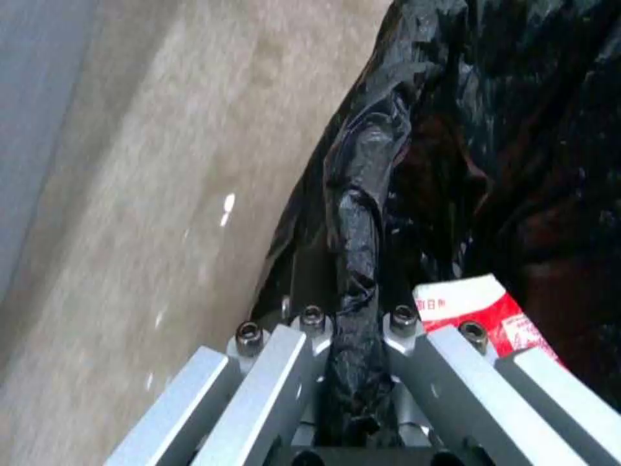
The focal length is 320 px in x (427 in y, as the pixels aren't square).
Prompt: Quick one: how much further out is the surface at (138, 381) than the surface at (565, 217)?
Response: The gap is 4.8 inches.

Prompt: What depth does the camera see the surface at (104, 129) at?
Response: Estimated at 15.3 inches.

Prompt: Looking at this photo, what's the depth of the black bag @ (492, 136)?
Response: It's about 7.6 inches away.

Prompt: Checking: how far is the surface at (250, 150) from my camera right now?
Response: It's about 17.2 inches away.

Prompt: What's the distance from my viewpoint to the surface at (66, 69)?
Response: About 14.0 inches from the camera.

